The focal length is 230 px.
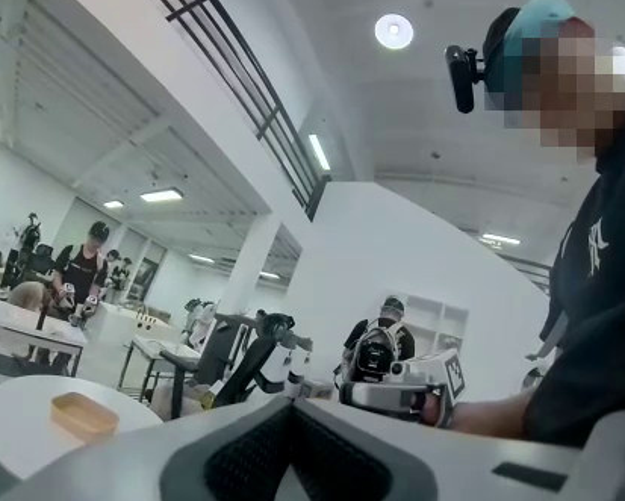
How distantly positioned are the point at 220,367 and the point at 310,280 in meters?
1.85

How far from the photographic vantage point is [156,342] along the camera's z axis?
1.81 m

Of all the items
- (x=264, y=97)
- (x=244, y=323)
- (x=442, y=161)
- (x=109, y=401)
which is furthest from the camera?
(x=442, y=161)

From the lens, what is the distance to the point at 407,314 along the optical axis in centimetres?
244.2

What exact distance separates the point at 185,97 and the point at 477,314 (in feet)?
11.48

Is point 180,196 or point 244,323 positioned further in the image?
point 180,196

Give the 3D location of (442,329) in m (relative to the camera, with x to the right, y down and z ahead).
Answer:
(1.441, 0.807, 2.239)

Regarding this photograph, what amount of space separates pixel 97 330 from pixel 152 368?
259.9 cm

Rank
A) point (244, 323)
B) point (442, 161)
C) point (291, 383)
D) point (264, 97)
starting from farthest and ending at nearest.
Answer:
point (442, 161) > point (264, 97) > point (291, 383) > point (244, 323)

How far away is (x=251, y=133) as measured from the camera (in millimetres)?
2214

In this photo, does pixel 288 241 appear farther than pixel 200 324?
Yes

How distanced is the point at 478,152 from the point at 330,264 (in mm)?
4616

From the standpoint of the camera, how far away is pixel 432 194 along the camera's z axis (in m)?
6.20

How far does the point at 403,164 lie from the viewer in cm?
583.0

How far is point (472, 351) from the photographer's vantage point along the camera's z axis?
2.07 m

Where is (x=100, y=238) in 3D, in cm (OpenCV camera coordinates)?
(-179.9, -18.4, 150.8)

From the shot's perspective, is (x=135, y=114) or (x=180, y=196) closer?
(x=135, y=114)

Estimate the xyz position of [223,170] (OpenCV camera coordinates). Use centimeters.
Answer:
(-88.5, -84.1, 220.7)

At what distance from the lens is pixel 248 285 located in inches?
96.77

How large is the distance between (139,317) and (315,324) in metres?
3.23

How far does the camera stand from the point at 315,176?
3.96m

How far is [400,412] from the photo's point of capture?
0.681ft

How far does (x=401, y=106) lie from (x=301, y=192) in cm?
299.8
